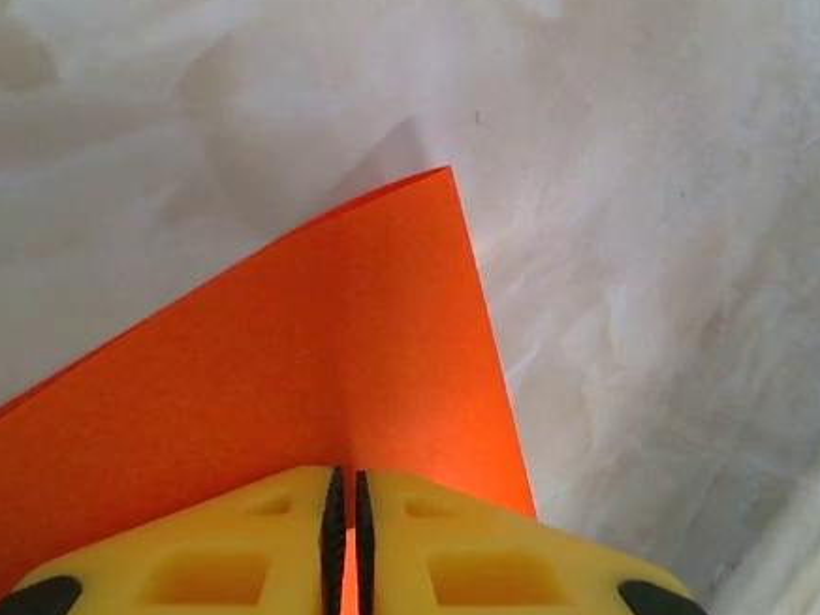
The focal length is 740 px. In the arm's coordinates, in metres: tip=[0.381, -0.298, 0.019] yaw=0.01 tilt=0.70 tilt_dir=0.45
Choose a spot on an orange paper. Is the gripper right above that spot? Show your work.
Orange paper: at (341, 348)
Spot straight below the gripper: (338, 496)
Gap right in the picture ≈ -0.001 m
Gap up in the picture ≈ 0.021 m
Picture right, in the arm's axes = (cos(yaw), sin(yaw)) = (cos(0.01), sin(0.01)) = (1.000, 0.010)
Picture up, in the arm's axes = (-sin(yaw), cos(yaw)) = (-0.010, 1.000)
Move = gap right × picture right + gap up × picture up = -0.001 × (1.000, 0.010) + 0.021 × (-0.010, 1.000) = (-0.001, 0.021) m
New position = tip + move = (0.381, -0.298) + (-0.001, 0.021) = (0.380, -0.277) m
Distance to move = √((-0.001)² + 0.021²) = 0.021 m
Lined up (within 0.02 m)? 0.021 ≥ 0.02, so no
